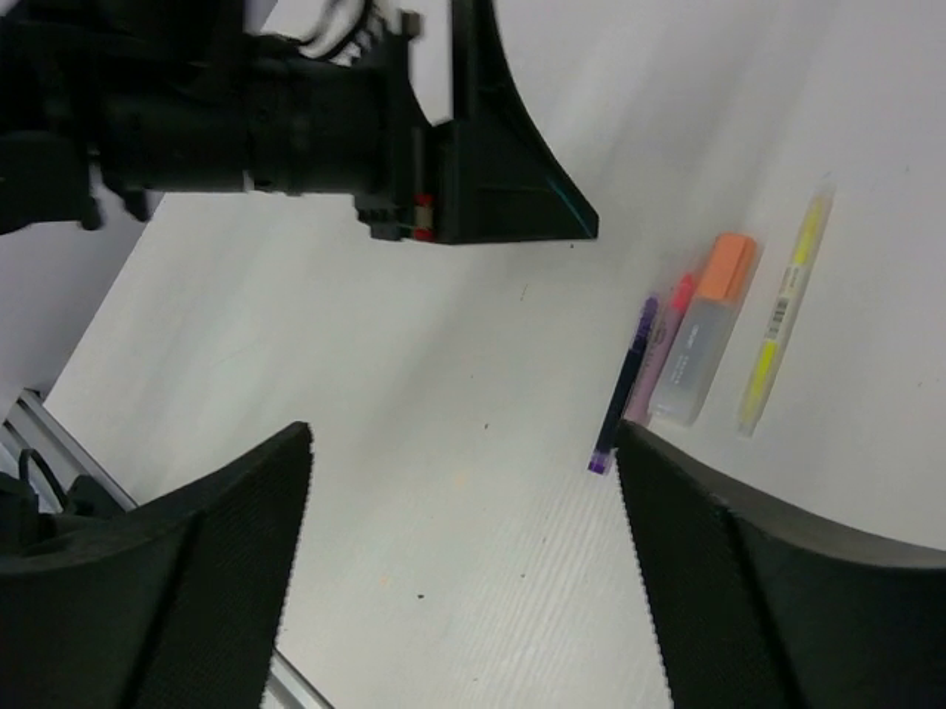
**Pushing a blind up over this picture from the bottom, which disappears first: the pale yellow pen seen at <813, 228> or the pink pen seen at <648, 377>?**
the pink pen

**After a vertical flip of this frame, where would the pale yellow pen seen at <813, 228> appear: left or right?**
right

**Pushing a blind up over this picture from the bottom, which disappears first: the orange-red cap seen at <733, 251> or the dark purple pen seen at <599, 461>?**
the dark purple pen

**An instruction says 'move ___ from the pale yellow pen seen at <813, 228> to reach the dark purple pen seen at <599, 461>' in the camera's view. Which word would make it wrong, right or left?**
right

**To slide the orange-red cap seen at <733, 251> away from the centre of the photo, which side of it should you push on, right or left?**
left

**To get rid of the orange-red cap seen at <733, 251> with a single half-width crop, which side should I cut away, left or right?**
right

